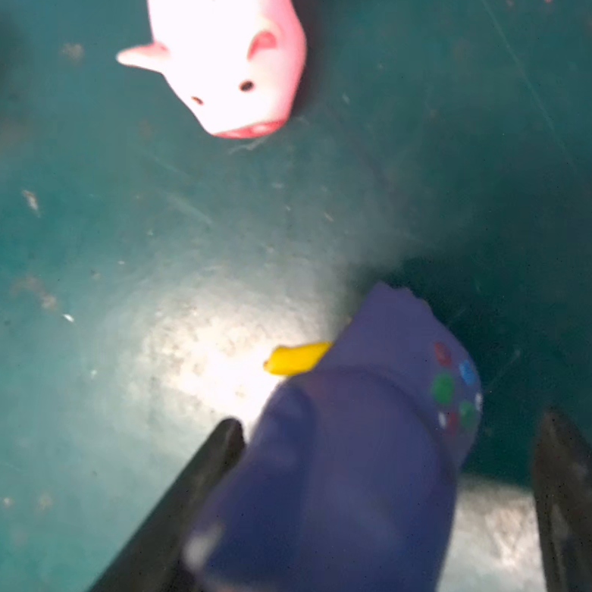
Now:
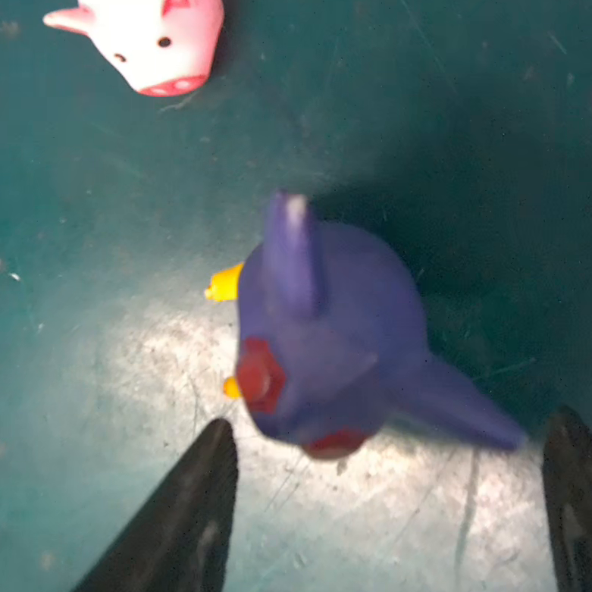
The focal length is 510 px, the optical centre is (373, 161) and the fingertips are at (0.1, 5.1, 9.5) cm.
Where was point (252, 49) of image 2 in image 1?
[334, 90]
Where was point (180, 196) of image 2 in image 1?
[249, 246]
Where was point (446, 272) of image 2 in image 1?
[546, 354]
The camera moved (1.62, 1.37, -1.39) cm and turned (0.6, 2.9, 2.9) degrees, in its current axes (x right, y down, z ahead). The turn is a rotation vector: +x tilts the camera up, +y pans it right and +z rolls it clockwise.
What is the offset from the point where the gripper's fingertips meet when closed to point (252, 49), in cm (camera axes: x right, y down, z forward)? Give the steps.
Same point in image 1: (334, 90)
Lens distortion: small
Corrected for the turn = (334, 90) rotated by (-0.6, -2.9, -2.9) degrees = (305, 98)
Parallax in x = 305 - 252 = 53 px
Pixels from centre = 305 - 373 = -68 px
Depth = (focal length * move right - pixels from centre * move ahead) / parallax = (510 * 1.62 - (-68) * (-1.39)) / 53 = (826.2 - 94.52) / 53 = 731.68 / 53 = 13.8 cm
Right of the camera: about -3.3 cm
Down from the camera: about -2.8 cm
Offset = (right, down, depth) - fingertips = (-3.3, -2.8, 13.8) - (0.1, 5.1, 9.5) = (-3.4, -7.9, 4.3) cm
If I closed now, would that point be between the fingertips? no
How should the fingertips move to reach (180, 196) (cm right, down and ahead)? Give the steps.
Same point in image 1: (249, 246)
Lens distortion: small
Corrected for the turn = (249, 246) rotated by (-0.6, -2.9, -2.9) degrees = (226, 260)
Parallax in y = 260 - 196 = 64 px
Pixels from centre = 260 - 161 = 99 px
Depth = (focal length * move down - pixels from centre * move ahead) / parallax = (510 * 1.37 - 99 * (-1.39)) / 64 = (698.7 - (-137.61)) / 64 = 836.31 / 64 = 13.1 cm
Right of the camera = (x - centre x) * depth / focal length = (180 - 373) * 13.1 / 510 = -5.0 cm
Down from the camera = (y - centre y) * depth / focal length = (196 - 161) * 13.1 / 510 = 0.9 cm
Offset = (right, down, depth) - fingertips = (-5.0, 0.9, 13.1) - (0.1, 5.1, 9.5) = (-5.1, -4.2, 3.6) cm
If I closed now, would that point be between the fingertips? no
